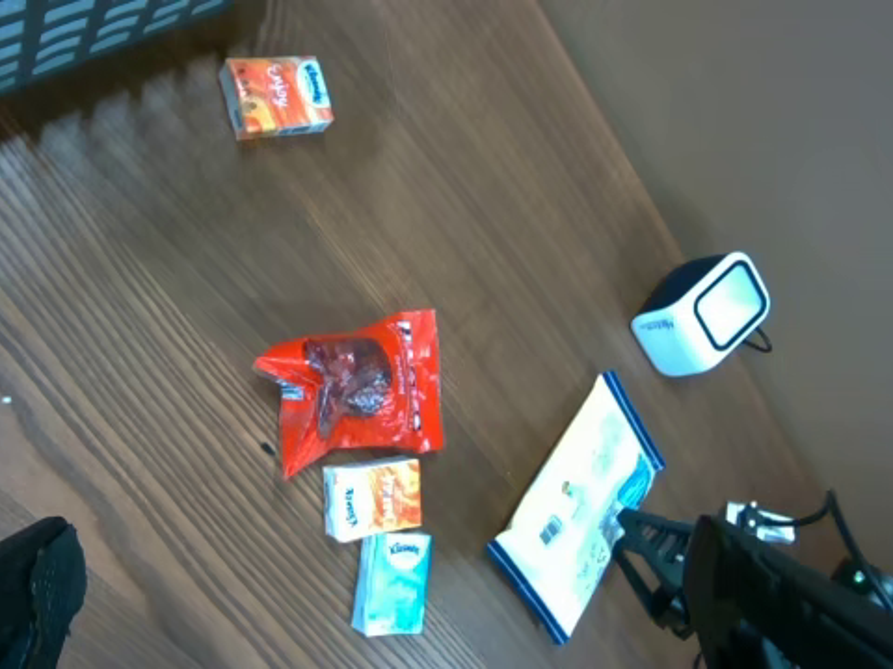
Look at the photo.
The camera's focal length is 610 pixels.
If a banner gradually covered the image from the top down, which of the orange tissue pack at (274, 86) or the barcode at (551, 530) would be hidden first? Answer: The orange tissue pack
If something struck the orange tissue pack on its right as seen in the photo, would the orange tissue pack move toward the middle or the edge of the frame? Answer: The edge
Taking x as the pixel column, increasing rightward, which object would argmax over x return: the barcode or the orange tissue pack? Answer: The barcode
